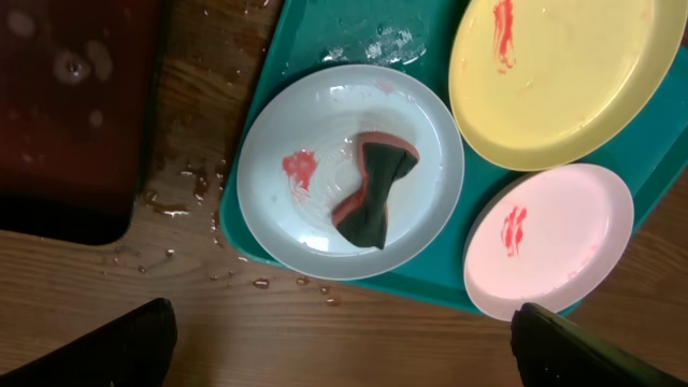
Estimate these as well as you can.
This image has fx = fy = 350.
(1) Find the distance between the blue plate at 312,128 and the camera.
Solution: 0.276 metres
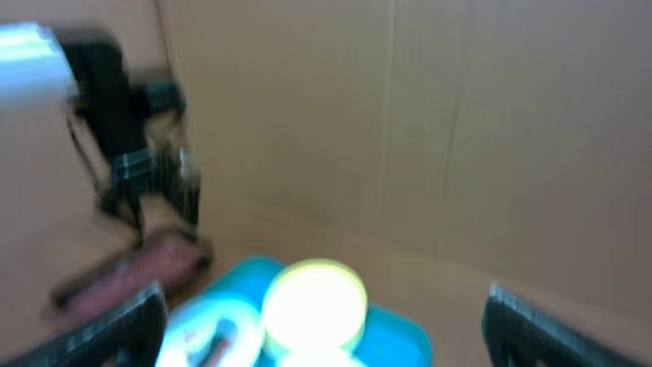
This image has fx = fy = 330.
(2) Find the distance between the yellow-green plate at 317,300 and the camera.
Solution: 0.621 metres
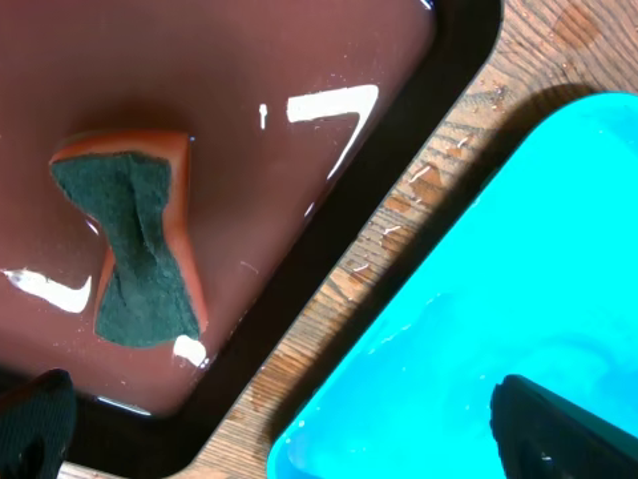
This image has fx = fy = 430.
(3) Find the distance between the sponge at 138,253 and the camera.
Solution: 0.171 metres
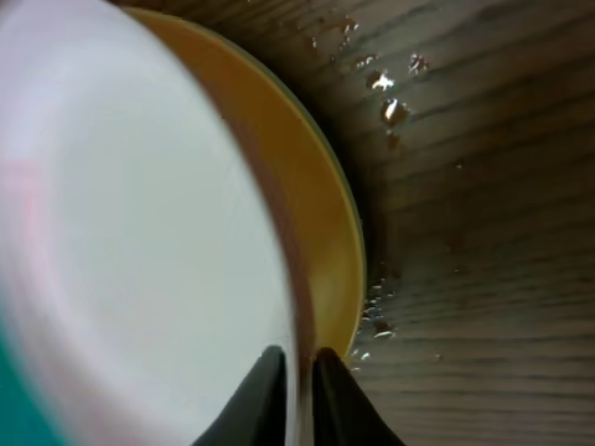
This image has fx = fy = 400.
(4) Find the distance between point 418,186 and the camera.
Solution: 0.147 metres
